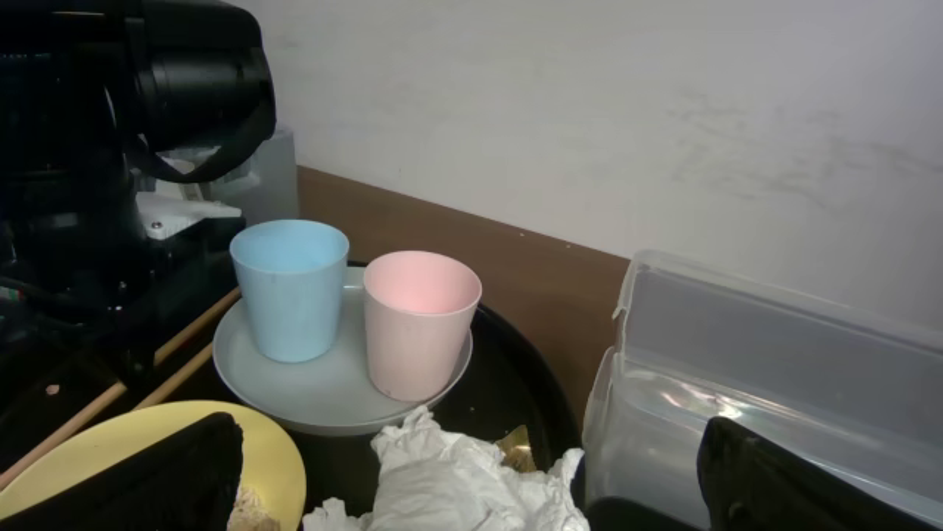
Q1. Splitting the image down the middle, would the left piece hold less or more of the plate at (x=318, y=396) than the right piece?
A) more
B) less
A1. A

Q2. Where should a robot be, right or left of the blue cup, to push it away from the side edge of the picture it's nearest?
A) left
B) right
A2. A

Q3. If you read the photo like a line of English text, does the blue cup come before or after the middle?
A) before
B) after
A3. A

